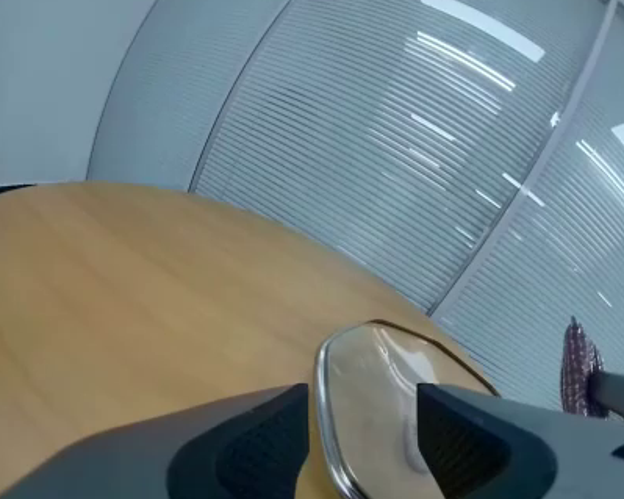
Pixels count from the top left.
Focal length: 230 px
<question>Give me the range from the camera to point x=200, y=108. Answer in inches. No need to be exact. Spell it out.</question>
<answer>thirty-six inches</answer>
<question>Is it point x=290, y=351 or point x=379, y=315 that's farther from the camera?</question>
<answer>point x=379, y=315</answer>
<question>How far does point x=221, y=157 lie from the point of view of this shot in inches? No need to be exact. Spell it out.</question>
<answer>thirty-five inches</answer>
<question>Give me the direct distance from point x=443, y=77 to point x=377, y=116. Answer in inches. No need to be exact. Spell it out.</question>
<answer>ten inches</answer>
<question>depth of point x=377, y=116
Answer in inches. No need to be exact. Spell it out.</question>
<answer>twenty-six inches</answer>
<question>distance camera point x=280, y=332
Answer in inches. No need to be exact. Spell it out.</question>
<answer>twelve inches</answer>
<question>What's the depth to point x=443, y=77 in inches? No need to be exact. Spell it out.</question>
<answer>twenty-three inches</answer>
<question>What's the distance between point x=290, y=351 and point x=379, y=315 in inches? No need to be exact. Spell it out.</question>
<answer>eleven inches</answer>
